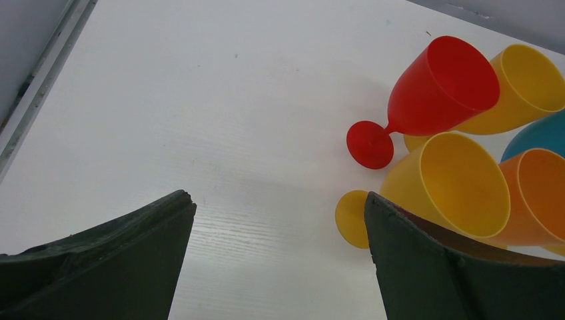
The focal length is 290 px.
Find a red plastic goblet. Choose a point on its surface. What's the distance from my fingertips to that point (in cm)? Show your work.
Where the fingertips would meet: at (277, 195), depth ≈ 14.9 cm
Red plastic goblet: at (422, 107), depth ≈ 27.2 cm
Forward = object depth − fingertip depth = 27.2 − 14.9 = 12.3 cm
Right of the fingertips ≈ 13.4 cm
Down from the fingertips ≈ -7.0 cm
Straight-line distance = √(forward² + right² + down²) = √(12.3² + 13.4² + (-7.0)²) = 19.5 cm
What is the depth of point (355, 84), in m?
0.448
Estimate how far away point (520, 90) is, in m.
0.328
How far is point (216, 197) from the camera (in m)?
0.336
